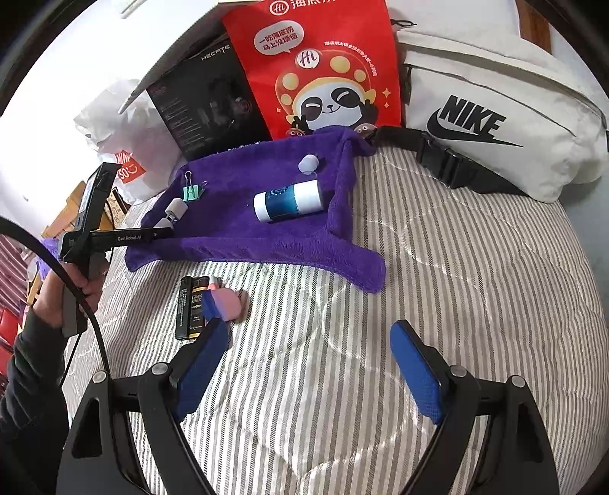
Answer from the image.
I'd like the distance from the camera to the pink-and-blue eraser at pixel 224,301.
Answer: 210 millimetres
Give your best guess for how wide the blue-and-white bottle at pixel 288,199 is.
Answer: 36 millimetres
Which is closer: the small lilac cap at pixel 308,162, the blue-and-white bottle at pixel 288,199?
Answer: the blue-and-white bottle
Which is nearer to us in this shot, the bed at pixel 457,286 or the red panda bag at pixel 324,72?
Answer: the bed
